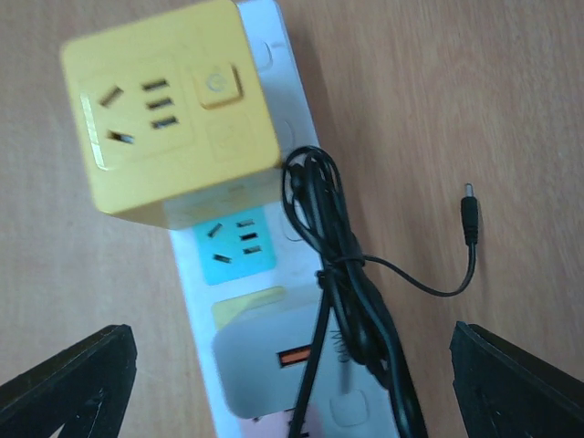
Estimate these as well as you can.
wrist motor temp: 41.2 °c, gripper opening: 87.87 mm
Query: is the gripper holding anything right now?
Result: no, nothing
Query: Report the depth value at the point at [64, 183]. Use cm. Tell me briefly.
Result: Maybe 19.9 cm.
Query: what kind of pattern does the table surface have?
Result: it has a brown wood grain pattern.
Query: Give me the direct distance from the point at [338, 130] to the pale grey charger block located at [260, 365]. Use cm. Tell me briefly.
Result: Looks like 13.5 cm.
Query: For the pale grey charger block located at [260, 365] and the point at [432, 415], whose distance to the camera is larger? Tell me briefly.
Result: It's the point at [432, 415].
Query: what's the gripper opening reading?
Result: 87.87 mm
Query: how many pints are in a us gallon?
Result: 8 pints
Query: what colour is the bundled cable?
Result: the bundled cable is black.
